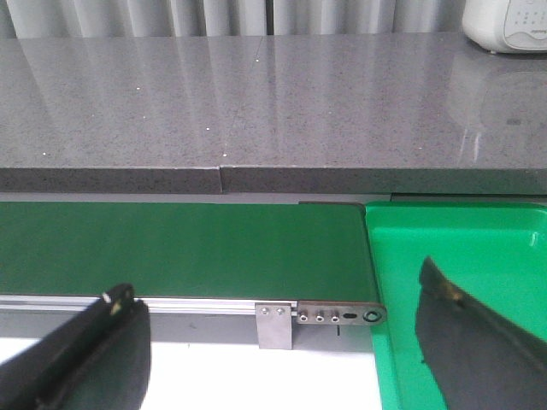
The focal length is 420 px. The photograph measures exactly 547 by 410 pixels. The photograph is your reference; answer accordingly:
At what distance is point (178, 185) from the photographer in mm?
555

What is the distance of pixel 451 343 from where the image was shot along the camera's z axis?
0.314 ft

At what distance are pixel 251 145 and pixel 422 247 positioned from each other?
26.2cm

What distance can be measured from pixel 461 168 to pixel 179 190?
0.36 m

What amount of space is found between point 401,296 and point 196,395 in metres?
0.24

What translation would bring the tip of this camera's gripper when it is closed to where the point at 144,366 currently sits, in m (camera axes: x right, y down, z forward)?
(-0.038, 0.015, 0.000)

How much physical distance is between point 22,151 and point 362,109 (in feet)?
1.65

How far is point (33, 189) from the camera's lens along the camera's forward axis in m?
0.57

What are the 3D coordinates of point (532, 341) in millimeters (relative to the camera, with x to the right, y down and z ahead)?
(49, 27, 80)

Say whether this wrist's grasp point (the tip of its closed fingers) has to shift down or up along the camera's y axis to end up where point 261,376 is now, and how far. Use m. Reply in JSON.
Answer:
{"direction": "down", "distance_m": 0.142}

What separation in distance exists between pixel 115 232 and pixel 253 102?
1.117ft

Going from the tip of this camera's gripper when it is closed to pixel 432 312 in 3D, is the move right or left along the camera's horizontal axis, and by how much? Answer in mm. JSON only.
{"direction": "right", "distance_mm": 37}

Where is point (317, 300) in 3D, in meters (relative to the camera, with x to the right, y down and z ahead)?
(0.043, 0.097, 0.388)

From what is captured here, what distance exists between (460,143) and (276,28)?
0.65m

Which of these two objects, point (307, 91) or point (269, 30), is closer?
point (307, 91)

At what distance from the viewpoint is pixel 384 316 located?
385 mm

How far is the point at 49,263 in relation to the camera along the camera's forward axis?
44.0 cm

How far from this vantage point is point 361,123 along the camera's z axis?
2.063 feet

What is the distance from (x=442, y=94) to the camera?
2.323 feet

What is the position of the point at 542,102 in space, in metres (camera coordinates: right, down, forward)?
(0.426, -0.145, 0.666)

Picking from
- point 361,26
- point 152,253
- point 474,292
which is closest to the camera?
point 152,253

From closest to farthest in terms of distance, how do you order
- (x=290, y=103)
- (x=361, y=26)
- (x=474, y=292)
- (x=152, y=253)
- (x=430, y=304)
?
(x=430, y=304) → (x=152, y=253) → (x=474, y=292) → (x=290, y=103) → (x=361, y=26)

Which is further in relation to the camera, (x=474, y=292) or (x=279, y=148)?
(x=279, y=148)

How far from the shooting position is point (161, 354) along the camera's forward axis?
0.43 m

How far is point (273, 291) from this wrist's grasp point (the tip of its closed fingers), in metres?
0.29

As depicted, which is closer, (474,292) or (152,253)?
(152,253)

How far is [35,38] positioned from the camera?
110.6 cm
